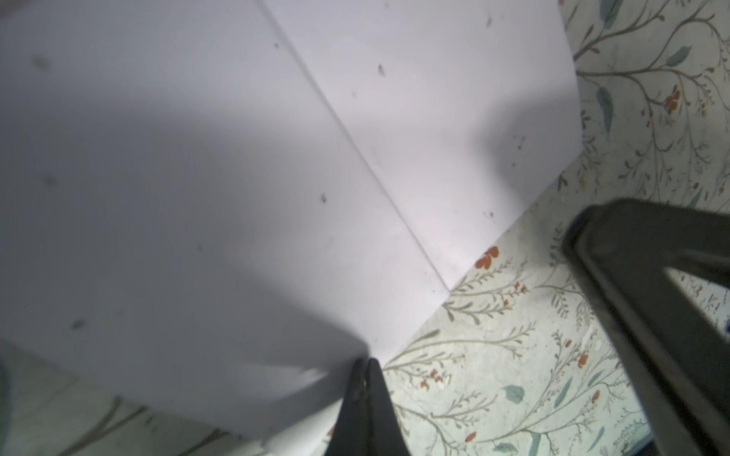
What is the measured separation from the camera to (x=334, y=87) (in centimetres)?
6.7

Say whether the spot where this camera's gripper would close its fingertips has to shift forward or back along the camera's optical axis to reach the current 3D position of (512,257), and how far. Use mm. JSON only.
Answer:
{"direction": "forward", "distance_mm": 27}

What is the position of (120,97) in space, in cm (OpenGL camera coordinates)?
(-5.0, 2.5, -5.2)

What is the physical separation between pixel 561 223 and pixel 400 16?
4.83 inches

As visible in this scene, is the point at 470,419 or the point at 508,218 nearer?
the point at 508,218

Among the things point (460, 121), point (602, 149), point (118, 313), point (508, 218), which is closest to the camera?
point (118, 313)

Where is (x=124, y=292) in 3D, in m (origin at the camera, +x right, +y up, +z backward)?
(-0.057, -0.014, -0.060)

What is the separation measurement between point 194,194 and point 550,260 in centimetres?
16.0

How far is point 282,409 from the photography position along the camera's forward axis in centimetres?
8.6

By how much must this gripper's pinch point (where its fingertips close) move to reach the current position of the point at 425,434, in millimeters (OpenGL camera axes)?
(30, -41, -29)

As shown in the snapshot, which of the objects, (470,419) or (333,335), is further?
(470,419)

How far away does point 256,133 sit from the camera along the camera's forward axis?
6.3 cm

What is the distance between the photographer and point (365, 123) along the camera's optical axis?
0.239ft

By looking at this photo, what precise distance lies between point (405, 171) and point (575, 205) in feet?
0.364

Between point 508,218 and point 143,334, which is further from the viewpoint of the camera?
point 508,218

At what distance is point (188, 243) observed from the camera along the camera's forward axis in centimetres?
6.4

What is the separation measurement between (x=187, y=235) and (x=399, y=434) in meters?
0.070

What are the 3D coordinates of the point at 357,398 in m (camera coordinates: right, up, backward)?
(-0.002, -0.046, -0.074)

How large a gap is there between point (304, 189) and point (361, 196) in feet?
0.057

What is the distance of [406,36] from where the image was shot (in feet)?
0.237

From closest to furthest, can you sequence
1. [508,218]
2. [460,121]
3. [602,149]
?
1. [460,121]
2. [508,218]
3. [602,149]

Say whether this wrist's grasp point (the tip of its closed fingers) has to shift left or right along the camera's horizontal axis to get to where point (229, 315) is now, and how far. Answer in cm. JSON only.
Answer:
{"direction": "left", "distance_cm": 3.7}

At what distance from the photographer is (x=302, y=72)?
63 mm

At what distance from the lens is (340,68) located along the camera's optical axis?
2.63 inches

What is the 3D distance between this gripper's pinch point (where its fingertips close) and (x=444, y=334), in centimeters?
4.1

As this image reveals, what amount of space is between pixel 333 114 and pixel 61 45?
5.3 cm

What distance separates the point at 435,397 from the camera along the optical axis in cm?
12.0
